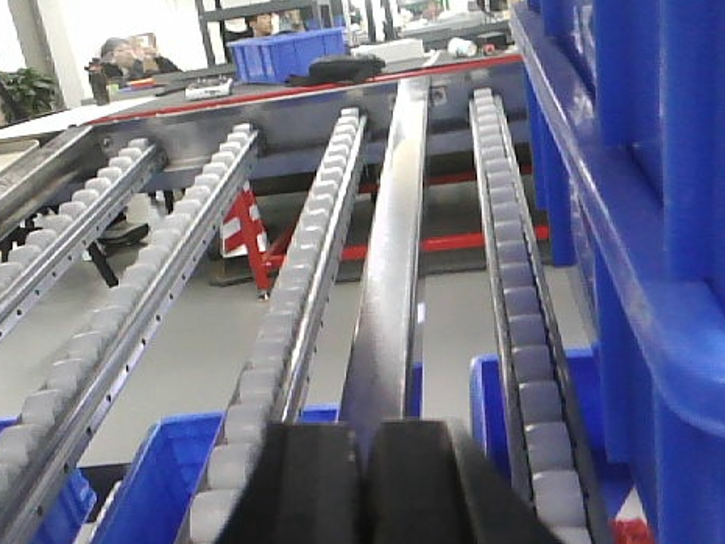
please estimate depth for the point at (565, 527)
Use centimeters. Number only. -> 36.4
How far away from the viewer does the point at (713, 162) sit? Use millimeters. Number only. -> 191
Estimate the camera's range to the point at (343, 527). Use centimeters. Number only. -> 9.0
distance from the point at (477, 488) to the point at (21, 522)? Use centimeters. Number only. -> 45.5
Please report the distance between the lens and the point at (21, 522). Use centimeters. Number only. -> 47.3
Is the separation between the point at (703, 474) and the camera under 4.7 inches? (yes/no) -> no
